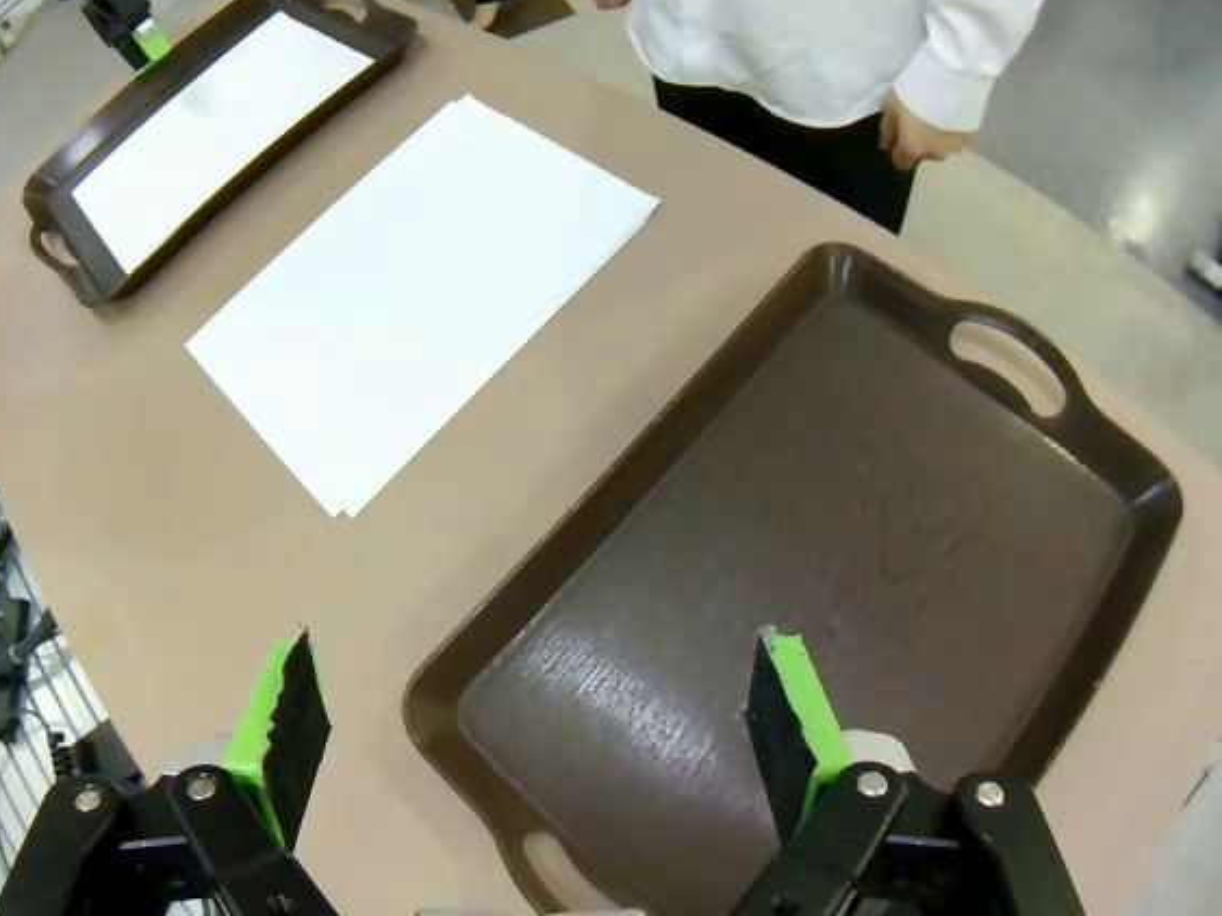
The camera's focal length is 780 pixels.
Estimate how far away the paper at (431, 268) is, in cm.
57.8
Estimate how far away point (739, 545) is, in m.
0.414
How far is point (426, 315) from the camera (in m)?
0.531
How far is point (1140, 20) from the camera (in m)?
1.593
